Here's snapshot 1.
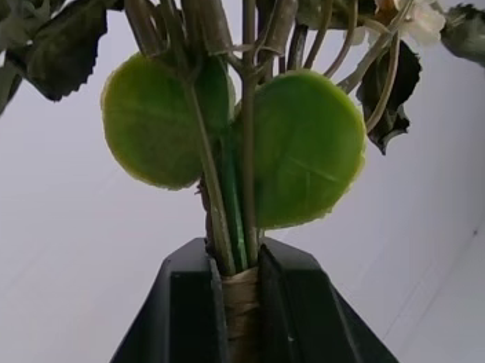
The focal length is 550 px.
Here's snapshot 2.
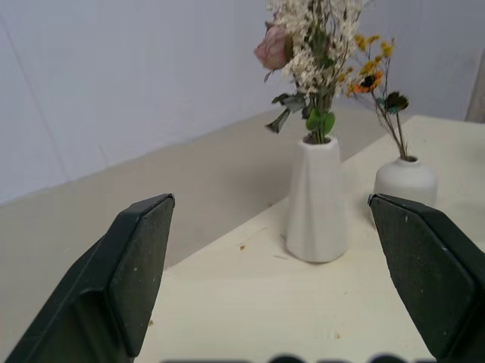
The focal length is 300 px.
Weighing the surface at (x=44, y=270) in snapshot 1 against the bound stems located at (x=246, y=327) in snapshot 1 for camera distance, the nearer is the bound stems located at (x=246, y=327) in snapshot 1.
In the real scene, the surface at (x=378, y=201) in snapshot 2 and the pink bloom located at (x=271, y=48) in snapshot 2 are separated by 248 millimeters, point to point.
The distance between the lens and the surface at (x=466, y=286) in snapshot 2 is 61 millimeters.
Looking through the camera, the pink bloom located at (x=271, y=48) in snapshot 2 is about 301 millimeters away.
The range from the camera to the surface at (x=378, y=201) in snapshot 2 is 99 millimeters.
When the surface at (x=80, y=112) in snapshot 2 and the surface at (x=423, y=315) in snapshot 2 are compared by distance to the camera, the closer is the surface at (x=423, y=315) in snapshot 2.
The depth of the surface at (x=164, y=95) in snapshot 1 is 93 millimeters.
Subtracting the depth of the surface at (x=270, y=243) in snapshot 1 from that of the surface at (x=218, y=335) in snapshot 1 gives -26 millimeters.
